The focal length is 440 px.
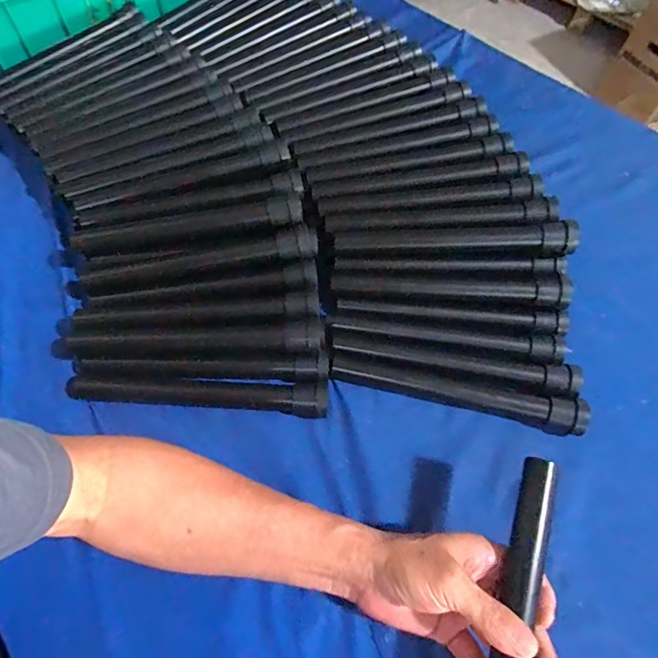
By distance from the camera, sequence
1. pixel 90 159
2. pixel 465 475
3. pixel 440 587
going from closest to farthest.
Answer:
pixel 440 587 → pixel 465 475 → pixel 90 159

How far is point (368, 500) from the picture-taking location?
393mm

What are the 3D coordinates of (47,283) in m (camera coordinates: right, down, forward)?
(-0.329, -0.053, 0.511)

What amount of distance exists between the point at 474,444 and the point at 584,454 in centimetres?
10.5

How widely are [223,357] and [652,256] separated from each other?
522mm

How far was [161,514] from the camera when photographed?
1.101 feet

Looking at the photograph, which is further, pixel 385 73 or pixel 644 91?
pixel 644 91

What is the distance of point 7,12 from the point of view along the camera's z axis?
0.616 metres

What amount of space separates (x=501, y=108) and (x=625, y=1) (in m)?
1.748

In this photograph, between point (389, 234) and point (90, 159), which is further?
point (90, 159)

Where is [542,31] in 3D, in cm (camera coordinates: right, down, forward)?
(97.0, -135.0, 198.8)

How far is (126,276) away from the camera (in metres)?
0.470

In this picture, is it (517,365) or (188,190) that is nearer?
(517,365)

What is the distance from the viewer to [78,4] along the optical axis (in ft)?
2.179

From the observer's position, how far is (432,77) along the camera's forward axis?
58.1 centimetres

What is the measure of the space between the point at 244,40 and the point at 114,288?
0.434 meters

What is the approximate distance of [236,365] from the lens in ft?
1.421

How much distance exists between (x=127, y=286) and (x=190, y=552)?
10.88 inches

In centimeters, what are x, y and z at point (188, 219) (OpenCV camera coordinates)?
(-15.2, -11.9, 47.4)

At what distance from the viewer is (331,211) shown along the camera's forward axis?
1.622ft

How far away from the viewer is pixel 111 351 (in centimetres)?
43.3

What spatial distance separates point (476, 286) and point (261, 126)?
0.317m

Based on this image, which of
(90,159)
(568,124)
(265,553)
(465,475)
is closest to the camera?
(265,553)
